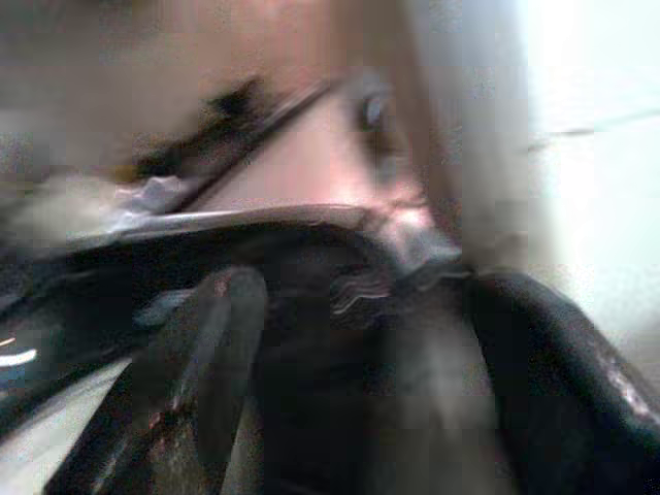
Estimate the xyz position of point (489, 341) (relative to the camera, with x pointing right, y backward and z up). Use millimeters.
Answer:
(33, -88, -20)

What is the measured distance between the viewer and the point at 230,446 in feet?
0.24

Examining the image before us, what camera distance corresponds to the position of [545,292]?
7.9 cm

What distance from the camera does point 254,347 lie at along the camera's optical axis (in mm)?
89

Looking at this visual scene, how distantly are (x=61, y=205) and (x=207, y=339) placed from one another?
981mm

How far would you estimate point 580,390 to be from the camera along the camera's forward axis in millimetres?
61

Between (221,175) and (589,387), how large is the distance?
93.1cm

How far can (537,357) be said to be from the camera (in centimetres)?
7.1

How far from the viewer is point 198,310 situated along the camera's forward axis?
3.02 inches

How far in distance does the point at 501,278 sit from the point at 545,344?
0.02 meters

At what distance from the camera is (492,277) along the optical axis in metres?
0.09

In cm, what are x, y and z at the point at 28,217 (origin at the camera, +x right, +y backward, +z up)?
(-64.2, -87.5, 6.6)

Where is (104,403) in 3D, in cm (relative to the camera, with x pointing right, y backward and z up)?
(-3.4, -6.1, -2.3)

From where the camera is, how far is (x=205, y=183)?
0.89m

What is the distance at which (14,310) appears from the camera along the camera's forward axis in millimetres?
372
